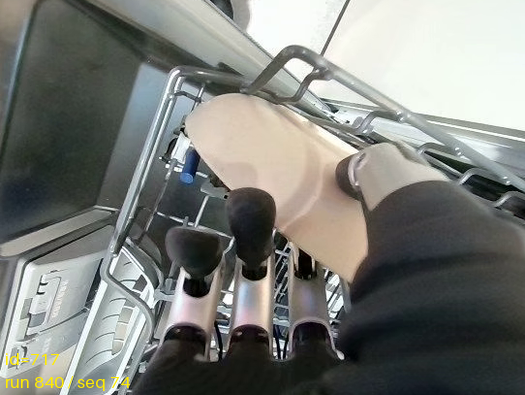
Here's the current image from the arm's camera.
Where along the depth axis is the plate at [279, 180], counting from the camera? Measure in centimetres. 11.9
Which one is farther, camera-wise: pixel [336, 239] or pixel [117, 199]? pixel [117, 199]
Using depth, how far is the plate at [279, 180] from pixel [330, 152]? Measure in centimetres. 2.5
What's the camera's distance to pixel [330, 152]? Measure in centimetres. 12.3
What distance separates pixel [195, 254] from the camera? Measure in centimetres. 9.7
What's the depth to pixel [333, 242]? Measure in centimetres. 11.2
